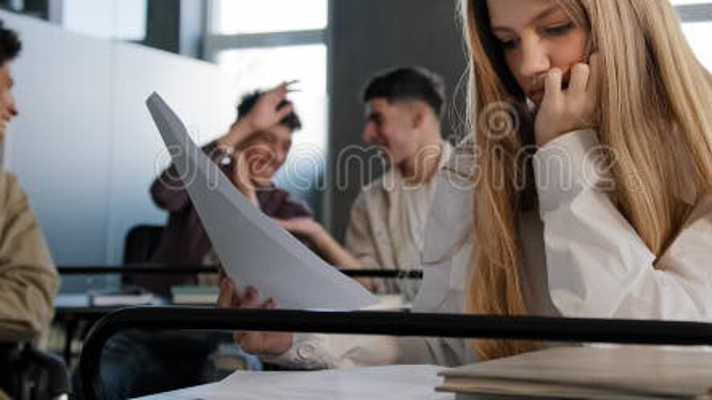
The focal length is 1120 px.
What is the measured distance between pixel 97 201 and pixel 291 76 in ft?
4.87

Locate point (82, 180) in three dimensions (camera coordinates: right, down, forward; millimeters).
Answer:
(-1203, -87, 4985)

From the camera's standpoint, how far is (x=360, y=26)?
6.40 meters

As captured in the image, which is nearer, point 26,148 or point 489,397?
point 489,397

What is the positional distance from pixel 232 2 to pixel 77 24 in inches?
40.7

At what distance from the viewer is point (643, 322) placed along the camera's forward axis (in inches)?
31.5

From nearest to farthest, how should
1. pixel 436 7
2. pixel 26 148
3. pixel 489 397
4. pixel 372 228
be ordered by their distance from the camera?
pixel 489 397, pixel 372 228, pixel 26 148, pixel 436 7

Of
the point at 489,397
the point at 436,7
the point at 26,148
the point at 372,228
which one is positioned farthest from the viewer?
the point at 436,7

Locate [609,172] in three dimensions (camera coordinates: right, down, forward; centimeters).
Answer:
(29, -3, 127)

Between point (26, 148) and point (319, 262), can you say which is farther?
point (26, 148)

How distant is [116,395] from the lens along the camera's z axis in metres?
2.60

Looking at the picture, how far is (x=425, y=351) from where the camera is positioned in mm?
1428

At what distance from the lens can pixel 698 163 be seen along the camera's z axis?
1247mm

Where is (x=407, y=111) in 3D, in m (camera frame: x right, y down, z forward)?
(0.18, -0.32, 3.99)

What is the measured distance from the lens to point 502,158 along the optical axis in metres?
1.41

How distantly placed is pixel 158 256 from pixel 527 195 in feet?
11.1

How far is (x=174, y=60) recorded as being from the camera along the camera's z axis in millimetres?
5507

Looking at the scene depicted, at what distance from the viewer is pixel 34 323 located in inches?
106

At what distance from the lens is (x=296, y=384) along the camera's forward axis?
1021 millimetres

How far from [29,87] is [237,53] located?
137cm

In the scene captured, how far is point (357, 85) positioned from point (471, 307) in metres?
5.09

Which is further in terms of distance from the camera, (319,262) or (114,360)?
(114,360)

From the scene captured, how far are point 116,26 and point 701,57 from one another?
408 cm
